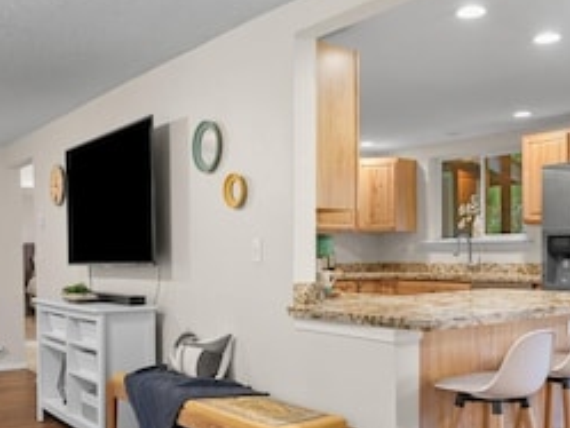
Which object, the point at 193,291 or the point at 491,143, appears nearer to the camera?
the point at 193,291

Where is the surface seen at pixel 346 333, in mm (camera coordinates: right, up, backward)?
(273, -517, -2794)

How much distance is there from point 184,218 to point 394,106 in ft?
7.27

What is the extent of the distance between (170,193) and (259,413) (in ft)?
6.04

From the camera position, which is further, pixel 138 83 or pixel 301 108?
pixel 138 83

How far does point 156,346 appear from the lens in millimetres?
4349

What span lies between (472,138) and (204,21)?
416cm

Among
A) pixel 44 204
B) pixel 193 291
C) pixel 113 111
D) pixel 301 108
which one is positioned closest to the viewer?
pixel 301 108

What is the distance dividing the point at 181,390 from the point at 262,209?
1.00 metres

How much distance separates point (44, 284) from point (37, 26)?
11.7 feet

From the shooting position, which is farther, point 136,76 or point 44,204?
point 44,204

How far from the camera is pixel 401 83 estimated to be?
470cm

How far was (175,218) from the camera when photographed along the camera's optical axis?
4226 mm

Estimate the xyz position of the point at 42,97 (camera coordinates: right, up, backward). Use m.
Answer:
(-1.87, 0.90, -5.24)

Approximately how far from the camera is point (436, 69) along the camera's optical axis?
434cm

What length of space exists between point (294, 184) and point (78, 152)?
2.63 metres

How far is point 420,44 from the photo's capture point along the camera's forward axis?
3833 mm

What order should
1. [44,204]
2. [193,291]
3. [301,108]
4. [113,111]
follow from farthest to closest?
[44,204]
[113,111]
[193,291]
[301,108]

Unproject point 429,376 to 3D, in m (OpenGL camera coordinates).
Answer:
(0.62, -0.70, -2.73)

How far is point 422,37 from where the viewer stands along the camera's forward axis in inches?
146

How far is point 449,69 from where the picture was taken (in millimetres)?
4327

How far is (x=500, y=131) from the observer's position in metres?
6.55

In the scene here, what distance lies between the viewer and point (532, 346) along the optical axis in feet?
7.86
